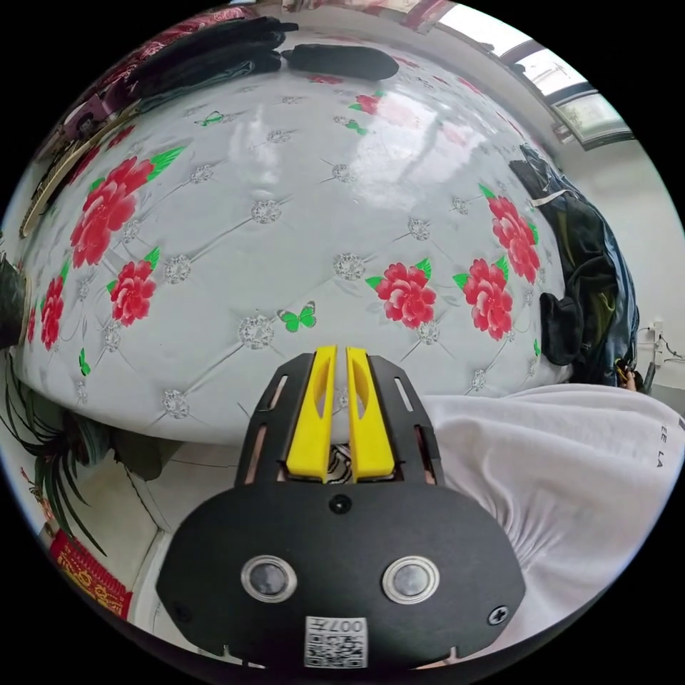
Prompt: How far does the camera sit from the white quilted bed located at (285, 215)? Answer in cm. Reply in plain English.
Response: The white quilted bed located at (285, 215) is at a depth of 17.7 centimetres.

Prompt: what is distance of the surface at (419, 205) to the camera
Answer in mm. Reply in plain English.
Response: Seen from the camera, the surface at (419, 205) lies at a depth of 215 millimetres.

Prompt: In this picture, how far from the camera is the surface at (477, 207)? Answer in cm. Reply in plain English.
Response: The distance between the lens and the surface at (477, 207) is 25.2 centimetres.

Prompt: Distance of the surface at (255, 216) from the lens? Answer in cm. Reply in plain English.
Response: From where the picture was taken, the surface at (255, 216) is about 16.9 centimetres away.

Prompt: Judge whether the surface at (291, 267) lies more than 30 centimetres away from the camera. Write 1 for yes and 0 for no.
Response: 0

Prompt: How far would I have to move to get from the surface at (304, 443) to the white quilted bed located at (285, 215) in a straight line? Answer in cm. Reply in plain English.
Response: The real-world distance between the surface at (304, 443) and the white quilted bed located at (285, 215) is approximately 21.0 centimetres.

